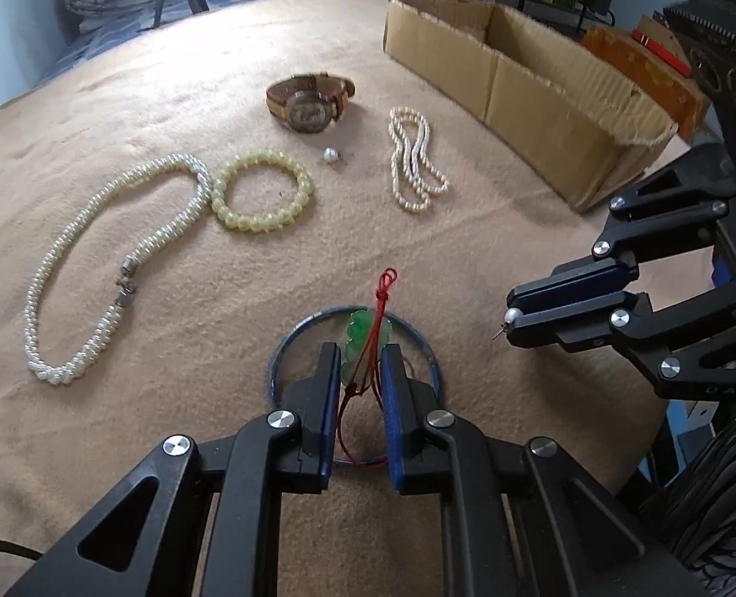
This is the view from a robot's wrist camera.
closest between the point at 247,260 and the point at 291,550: the point at 291,550
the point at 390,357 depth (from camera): 4.5 inches
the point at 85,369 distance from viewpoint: 4.7 inches
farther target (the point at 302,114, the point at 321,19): the point at 321,19
